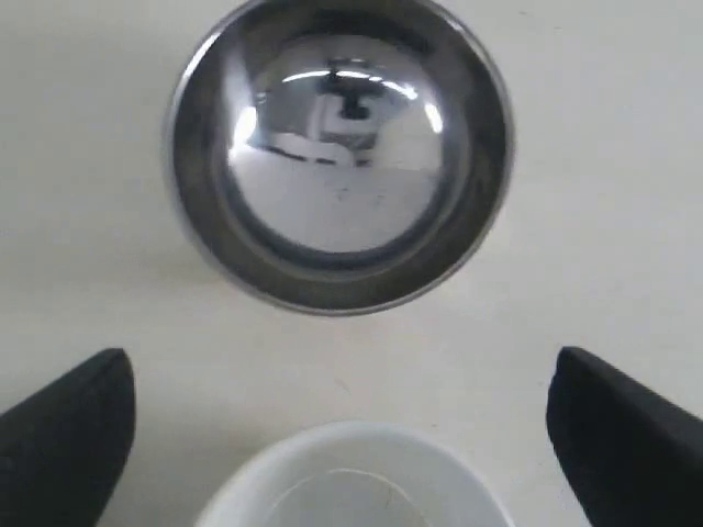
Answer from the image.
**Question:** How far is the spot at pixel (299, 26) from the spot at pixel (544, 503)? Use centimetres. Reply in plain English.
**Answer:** The actual distance between the spot at pixel (299, 26) and the spot at pixel (544, 503) is close to 24.1 cm.

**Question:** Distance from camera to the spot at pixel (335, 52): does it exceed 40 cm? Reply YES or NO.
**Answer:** NO

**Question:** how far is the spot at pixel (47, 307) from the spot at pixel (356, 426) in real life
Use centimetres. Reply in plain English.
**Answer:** The 3D distance between the spot at pixel (356, 426) and the spot at pixel (47, 307) comes to 15.1 cm.

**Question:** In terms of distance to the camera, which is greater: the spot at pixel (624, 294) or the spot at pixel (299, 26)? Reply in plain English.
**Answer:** As for the spot at pixel (624, 294) and the spot at pixel (299, 26), the farther away is the spot at pixel (624, 294).

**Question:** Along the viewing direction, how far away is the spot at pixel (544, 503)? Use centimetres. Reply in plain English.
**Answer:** The camera is separated from the spot at pixel (544, 503) by 25.3 cm.

